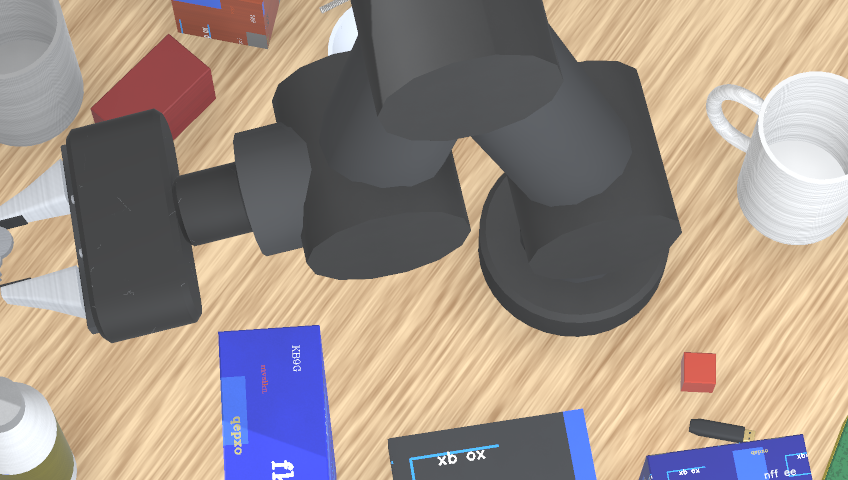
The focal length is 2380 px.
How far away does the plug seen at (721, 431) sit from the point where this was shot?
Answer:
4.9 feet
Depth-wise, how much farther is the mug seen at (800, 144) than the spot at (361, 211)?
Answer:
0.9 feet
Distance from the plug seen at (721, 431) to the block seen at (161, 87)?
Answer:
1.4 feet
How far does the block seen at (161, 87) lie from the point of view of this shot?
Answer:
5.0 feet
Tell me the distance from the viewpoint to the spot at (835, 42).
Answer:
5.3 feet
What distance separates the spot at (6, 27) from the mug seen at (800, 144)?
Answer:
1.7 feet
